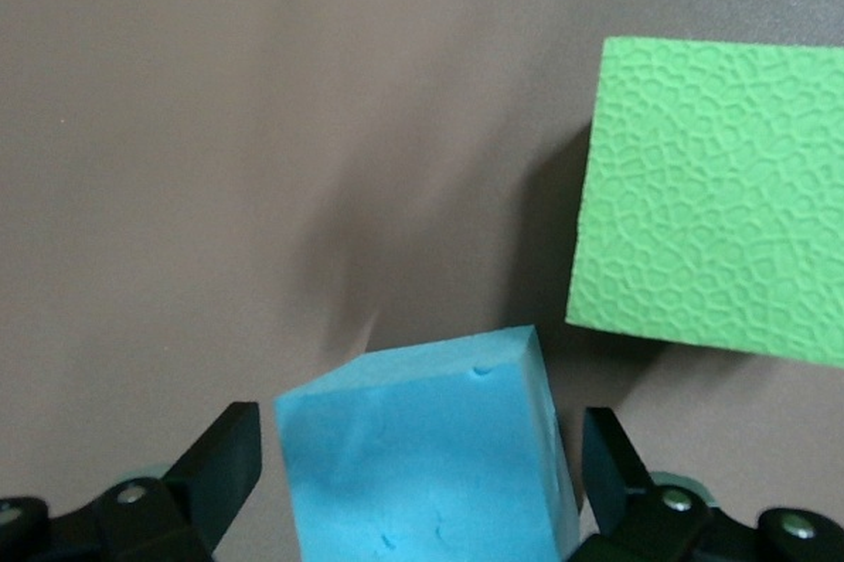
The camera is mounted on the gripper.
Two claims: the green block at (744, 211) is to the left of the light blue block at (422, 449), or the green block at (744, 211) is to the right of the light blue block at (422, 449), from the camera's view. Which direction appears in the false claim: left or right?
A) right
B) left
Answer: B) left
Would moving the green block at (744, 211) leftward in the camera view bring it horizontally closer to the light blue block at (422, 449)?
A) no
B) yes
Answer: B) yes
